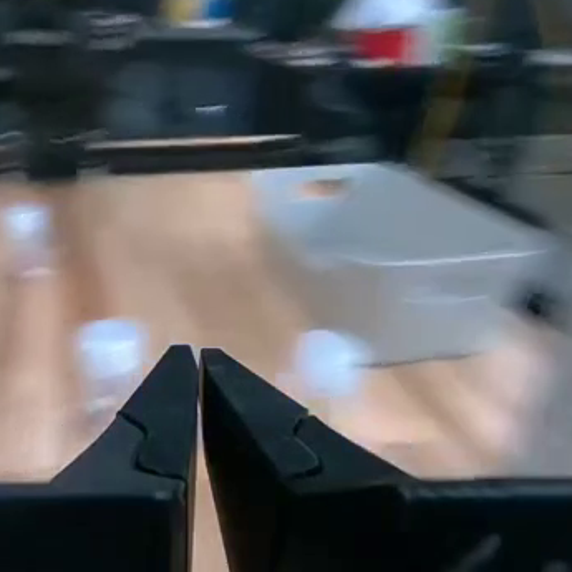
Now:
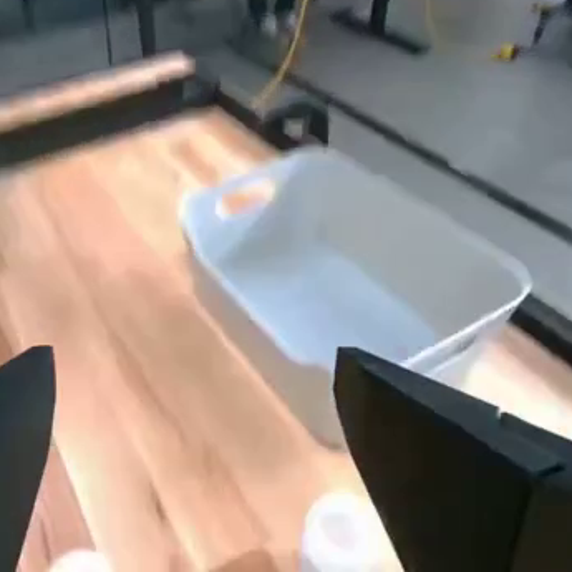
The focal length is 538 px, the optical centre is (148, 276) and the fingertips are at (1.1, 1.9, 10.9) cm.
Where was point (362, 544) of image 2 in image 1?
[336, 352]
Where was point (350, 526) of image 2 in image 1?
[332, 343]
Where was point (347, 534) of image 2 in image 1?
[326, 344]
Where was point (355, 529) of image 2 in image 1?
[335, 346]
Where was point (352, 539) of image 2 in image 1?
[332, 348]
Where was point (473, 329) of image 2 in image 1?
[462, 259]
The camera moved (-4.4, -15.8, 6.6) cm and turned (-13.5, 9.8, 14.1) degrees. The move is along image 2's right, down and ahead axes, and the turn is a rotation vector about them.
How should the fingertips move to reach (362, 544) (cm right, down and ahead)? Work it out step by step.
In image 1: (336, 352)
Lens distortion: small
With the camera's turn undone = (336, 352) rotated by (13.5, -9.8, -14.1) degrees = (236, 190)
Parallax in y = 190 - 544 = -354 px
Pixels from centre = 190 - 276 = -86 px
Depth = (focal length * move down - pixels from centre * move ahead) / parallax = (538 * (-15.8) - (-86) * 6.6) / (-354) = (-8500.4 - (-567.6)) / (-354) = -7932.8 / (-354) = 22.4 cm
Right of the camera: about 9.0 cm
Down from the camera: about 11.3 cm
From the fingertips = (right, down, depth) - fingertips = (9.0, 11.3, 22.4) - (1.1, 1.9, 10.9) = (7.9, 9.4, 11.5) cm
If I closed now, would that point be between the fingertips? no
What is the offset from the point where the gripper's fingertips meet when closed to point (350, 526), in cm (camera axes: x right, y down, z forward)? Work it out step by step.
In image 1: (332, 343)
Lens distortion: small
With the camera's turn undone = (332, 343) rotated by (13.5, -9.8, -14.1) degrees = (230, 182)
Parallax in y = 182 - 526 = -344 px
Pixels from centre = 182 - 276 = -94 px
Depth = (focal length * move down - pixels from centre * move ahead) / parallax = (538 * (-15.8) - (-94) * 6.6) / (-344) = (-8500.4 - (-620.4)) / (-344) = -7880 / (-344) = 22.9 cm
Right of the camera: about 8.7 cm
Down from the camera: about 10.8 cm
From the fingertips = (right, down, depth) - fingertips = (8.7, 10.8, 22.9) - (1.1, 1.9, 10.9) = (7.6, 8.9, 12.0) cm
If I closed now, would that point be between the fingertips? no
